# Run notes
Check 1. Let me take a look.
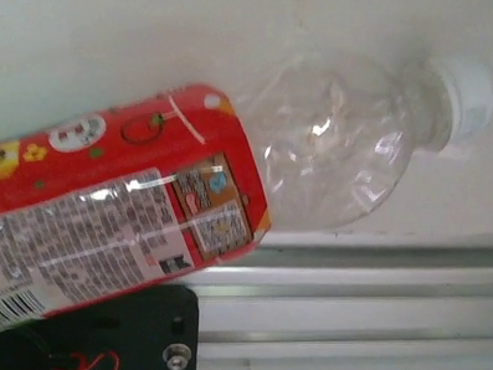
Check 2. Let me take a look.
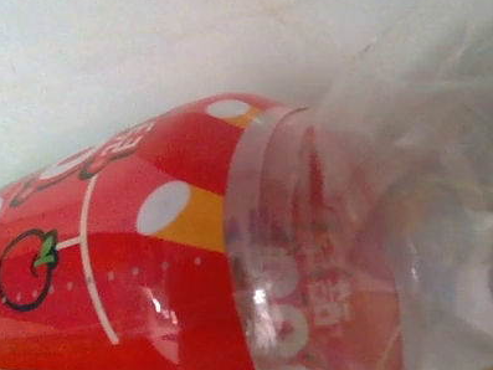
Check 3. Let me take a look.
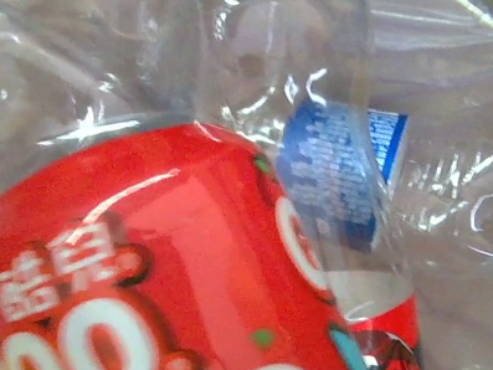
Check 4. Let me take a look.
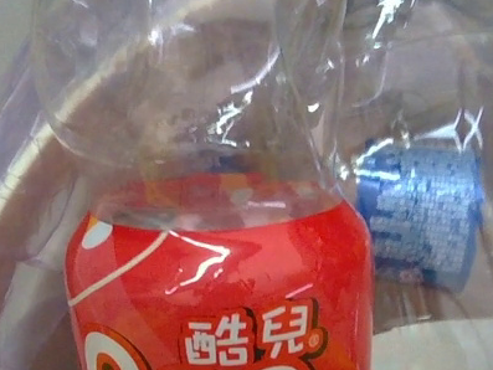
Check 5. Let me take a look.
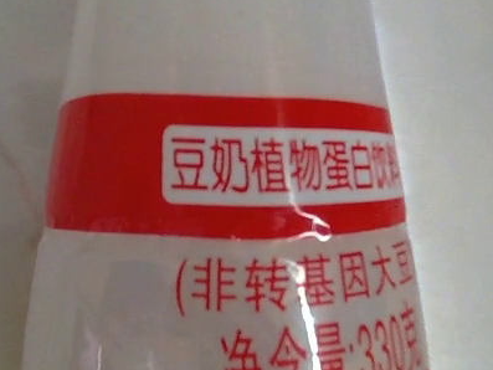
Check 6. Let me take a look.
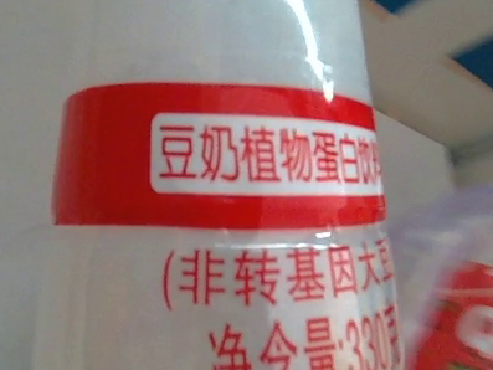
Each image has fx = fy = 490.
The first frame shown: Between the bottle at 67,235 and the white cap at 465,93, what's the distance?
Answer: I'd say 13.3cm.
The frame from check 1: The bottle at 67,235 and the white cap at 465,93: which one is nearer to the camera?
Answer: Should be the bottle.
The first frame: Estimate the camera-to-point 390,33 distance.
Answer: Approximately 17.8cm.
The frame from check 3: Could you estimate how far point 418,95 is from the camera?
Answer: Approximately 18.9cm.
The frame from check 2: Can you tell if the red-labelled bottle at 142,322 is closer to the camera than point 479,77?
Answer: Yes
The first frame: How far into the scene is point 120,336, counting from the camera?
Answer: It's 22.9cm away.
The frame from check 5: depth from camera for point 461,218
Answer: It's roughly 12.6cm from the lens.
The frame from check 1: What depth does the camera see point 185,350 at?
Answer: Close to 23.9cm.
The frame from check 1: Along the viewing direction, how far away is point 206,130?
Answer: Roughly 13.6cm.
